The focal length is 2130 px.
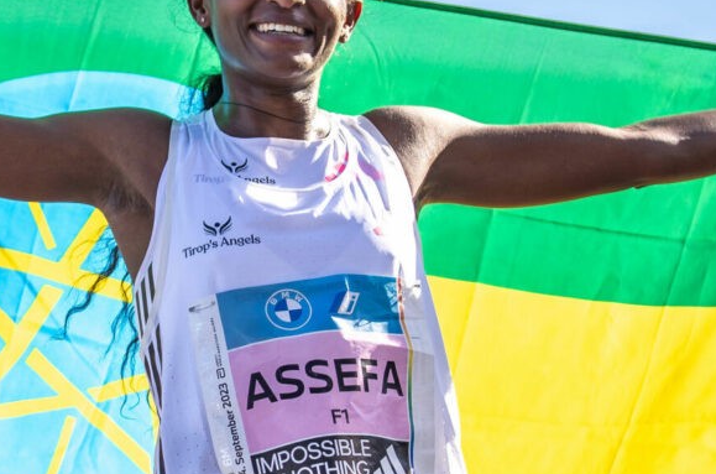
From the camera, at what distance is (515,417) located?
4331mm

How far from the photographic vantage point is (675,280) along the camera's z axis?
441 cm

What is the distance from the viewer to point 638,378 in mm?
4335

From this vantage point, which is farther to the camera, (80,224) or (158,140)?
(80,224)

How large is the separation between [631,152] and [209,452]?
3.09 ft

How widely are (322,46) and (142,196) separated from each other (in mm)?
358

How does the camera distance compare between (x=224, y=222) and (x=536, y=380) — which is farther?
(x=536, y=380)

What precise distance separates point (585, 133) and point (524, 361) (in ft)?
3.28

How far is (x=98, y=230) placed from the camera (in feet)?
13.8

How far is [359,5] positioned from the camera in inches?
135

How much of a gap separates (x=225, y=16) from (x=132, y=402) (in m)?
1.16

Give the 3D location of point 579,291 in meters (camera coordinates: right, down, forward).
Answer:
(0.45, 0.11, 4.42)

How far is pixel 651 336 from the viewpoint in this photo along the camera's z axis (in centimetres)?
437

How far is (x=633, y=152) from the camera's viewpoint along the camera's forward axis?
3.48 m

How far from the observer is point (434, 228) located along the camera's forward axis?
176 inches

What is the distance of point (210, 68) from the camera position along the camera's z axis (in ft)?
14.2

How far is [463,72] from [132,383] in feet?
3.18

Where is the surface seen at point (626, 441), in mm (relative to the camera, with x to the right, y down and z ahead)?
(537, 409, 4305)

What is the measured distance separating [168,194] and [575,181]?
0.72 meters

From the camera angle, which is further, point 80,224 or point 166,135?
point 80,224

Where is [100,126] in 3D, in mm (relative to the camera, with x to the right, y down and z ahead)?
(-384, -165, 3172)
